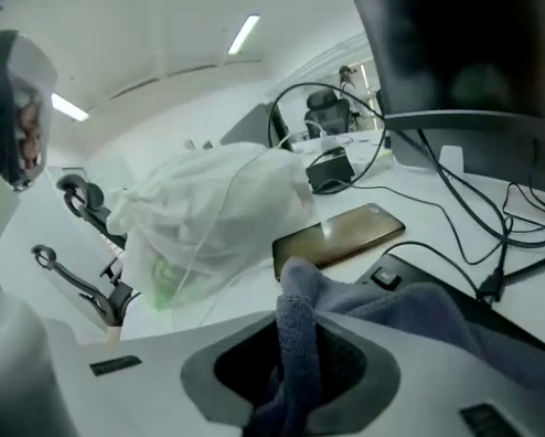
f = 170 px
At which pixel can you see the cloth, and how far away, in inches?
(440, 324), 3 inches
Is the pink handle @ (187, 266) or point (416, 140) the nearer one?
I'd need a view that shows the pink handle, and this one doesn't.
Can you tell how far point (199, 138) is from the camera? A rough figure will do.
129 inches from the camera.
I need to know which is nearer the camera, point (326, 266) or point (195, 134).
Point (326, 266) sits closer.
